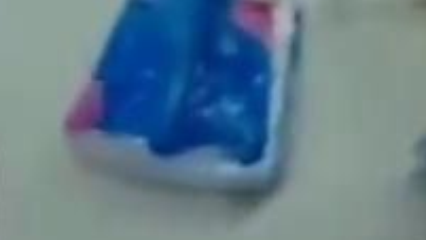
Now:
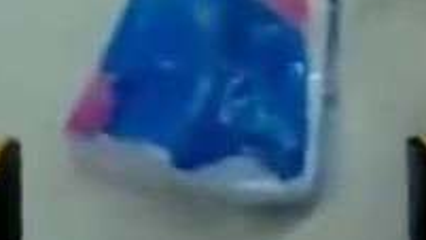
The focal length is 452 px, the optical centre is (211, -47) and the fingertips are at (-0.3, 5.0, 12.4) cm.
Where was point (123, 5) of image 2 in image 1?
[113, 23]
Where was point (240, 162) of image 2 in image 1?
[208, 150]
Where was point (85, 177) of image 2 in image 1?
[81, 166]
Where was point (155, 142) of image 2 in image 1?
[140, 136]
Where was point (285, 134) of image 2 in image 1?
[248, 129]
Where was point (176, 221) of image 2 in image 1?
[158, 203]
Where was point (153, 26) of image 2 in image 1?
[138, 41]
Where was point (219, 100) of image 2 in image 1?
[193, 102]
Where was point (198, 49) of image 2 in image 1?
[175, 60]
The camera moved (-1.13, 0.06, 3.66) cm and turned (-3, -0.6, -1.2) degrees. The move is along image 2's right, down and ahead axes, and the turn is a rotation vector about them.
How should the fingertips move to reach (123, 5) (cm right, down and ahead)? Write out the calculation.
In image 1: (113, 23)
Lens distortion: small
Without the rotation = (113, 23) rotated by (3, 0.6, 1.2) degrees = (117, -3)
Disparity in y = -3 − 5 = -8 px, too small to triangulate
Estimated depth ≈ 24.2 cm
Right of the camera = (x − centre x) × depth ÷ focal length = (123 − 211) × 24.2 ÷ 452 = -4.7 cm
Down from the camera = (y − centre y) × depth ÷ focal length = (5 − (-47)) × 24.2 ÷ 452 = 2.8 cm
Offset = (right, down, depth) − fingertips = (-4.7, 2.8, 24.2) − (-0.3, 5.0, 12.4) = (-4.4, -2.2, 11.8) cm
Is that point where the fingertips would close? no
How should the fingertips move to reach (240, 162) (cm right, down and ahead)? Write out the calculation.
In image 1: (208, 150)
Lens distortion: large, but it mostly cancels out here
Without the rotation = (208, 150) rotated by (3, 0.6, 1.2) degrees = (209, 122)
Disparity in y = 122 − 162 = -40 px
Pixels from centre = 122 − (-47) = 169 px
Depth = (focal length × move down − pixels from centre × move ahead) ÷ disparity = (452 × 0.06 − 169 × 3.66) ÷ (-40) = (27.12 − 618.54) ÷ (-40) = -591.42 ÷ (-40) = 14.8 cm
Right of the camera ≈ 1.0 cm
Down from the camera ≈ 7.4 cm
Offset = (right, down, depth) − fingertips = (1.0, 7.4, 14.8) − (-0.3, 5.0, 12.4) = (1.3, 2.4, 2.4) cm
Is that point where the fingertips would close? no
